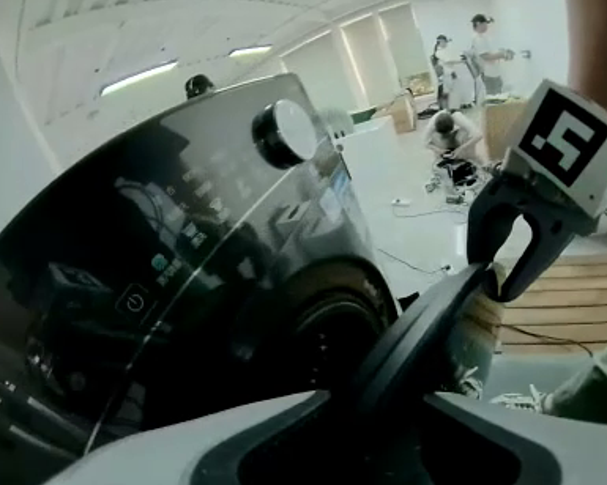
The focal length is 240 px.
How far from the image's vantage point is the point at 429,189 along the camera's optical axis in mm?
2105

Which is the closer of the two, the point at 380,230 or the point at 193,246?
the point at 193,246

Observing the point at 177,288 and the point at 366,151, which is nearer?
the point at 177,288

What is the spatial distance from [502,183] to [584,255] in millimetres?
1447

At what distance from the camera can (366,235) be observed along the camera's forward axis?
0.367m

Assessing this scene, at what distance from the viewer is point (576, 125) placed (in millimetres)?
86

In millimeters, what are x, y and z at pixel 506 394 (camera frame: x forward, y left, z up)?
(456, -596, -468)

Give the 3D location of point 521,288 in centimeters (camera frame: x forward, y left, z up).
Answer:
(16.1, -20.3, -4.0)

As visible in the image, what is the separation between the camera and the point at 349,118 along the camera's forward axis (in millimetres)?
3236

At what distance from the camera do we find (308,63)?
5.066 meters

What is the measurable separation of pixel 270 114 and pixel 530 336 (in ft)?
3.749

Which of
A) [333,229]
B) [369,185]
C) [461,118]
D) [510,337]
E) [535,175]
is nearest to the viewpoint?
[535,175]

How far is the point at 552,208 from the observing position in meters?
0.130

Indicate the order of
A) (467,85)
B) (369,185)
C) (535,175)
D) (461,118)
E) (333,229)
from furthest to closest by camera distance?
(467,85), (369,185), (461,118), (333,229), (535,175)

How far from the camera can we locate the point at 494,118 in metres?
1.892

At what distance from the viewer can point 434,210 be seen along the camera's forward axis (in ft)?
5.985

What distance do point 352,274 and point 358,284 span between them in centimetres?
3.0

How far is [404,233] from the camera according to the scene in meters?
1.776

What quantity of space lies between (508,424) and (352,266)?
276mm

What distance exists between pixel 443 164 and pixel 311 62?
4.582m

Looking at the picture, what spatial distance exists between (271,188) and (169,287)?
11.9 cm

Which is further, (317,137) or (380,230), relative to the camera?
(380,230)

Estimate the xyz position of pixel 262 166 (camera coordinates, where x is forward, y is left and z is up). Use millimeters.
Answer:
(213, 37, 66)
